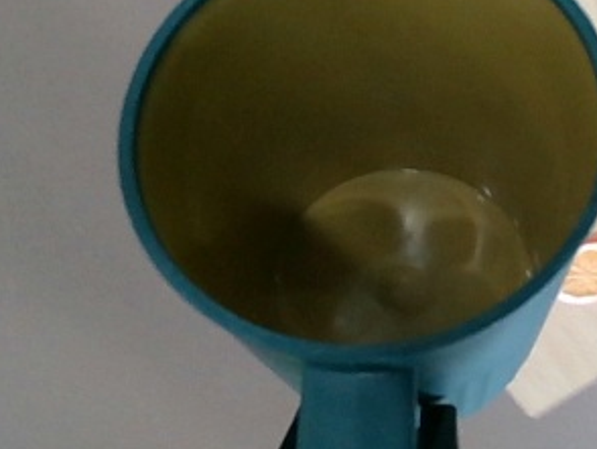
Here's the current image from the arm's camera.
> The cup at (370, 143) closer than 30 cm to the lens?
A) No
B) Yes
B) Yes
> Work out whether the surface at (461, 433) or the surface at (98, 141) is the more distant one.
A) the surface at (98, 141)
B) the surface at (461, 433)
B) the surface at (461, 433)
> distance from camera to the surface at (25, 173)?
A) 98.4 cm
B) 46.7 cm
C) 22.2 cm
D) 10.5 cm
B) 46.7 cm
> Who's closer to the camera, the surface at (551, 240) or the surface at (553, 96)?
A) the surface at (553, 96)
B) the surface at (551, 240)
A) the surface at (553, 96)
